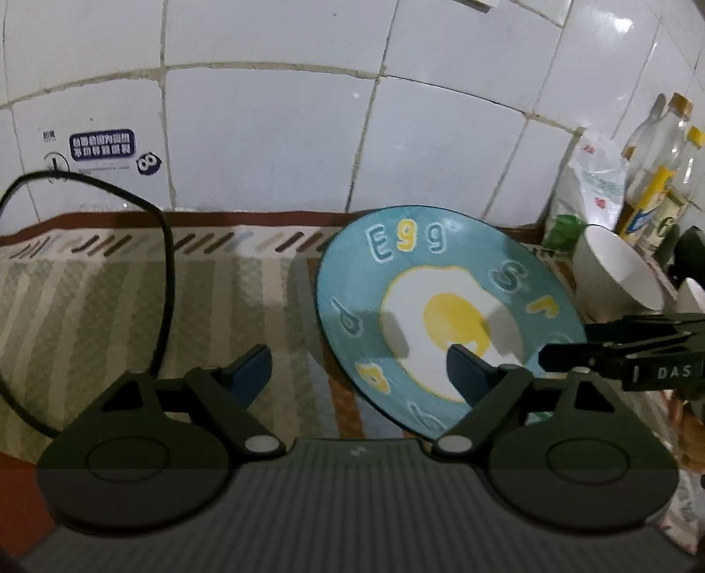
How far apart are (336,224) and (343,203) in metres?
0.022

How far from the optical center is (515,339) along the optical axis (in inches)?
8.78

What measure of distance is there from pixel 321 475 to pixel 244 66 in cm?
22.6

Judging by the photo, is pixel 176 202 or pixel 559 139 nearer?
pixel 176 202

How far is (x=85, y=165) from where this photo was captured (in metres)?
0.187

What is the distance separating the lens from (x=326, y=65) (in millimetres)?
194

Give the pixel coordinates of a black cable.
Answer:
(168,273)

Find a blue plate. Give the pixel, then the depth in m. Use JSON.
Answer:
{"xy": [440, 282], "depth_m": 0.244}

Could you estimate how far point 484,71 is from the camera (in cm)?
21.4

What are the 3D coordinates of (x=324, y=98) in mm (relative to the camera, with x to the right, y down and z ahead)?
(-22, -123, 212)

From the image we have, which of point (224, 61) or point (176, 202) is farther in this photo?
point (176, 202)

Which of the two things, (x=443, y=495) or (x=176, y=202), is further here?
(x=176, y=202)

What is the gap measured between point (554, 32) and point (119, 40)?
13.28 inches

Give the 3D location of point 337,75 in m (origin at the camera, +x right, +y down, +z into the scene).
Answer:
(-0.012, -0.136, 0.200)

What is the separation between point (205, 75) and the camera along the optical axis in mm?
176

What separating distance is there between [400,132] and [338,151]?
52 mm

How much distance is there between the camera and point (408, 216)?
0.258 m

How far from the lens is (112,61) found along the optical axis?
142mm

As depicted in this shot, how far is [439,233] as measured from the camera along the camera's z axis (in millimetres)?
267
